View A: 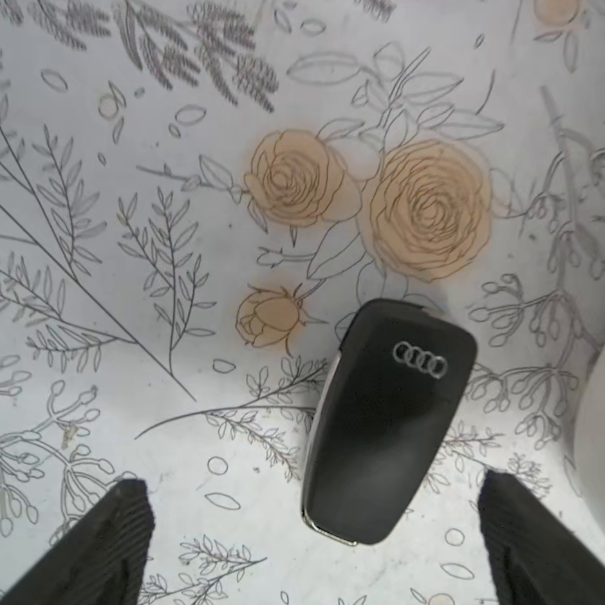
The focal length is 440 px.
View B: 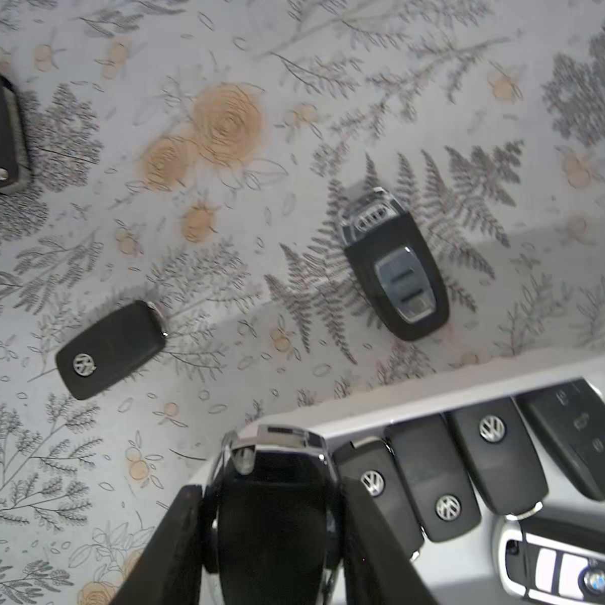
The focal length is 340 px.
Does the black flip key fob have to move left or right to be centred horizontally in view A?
left
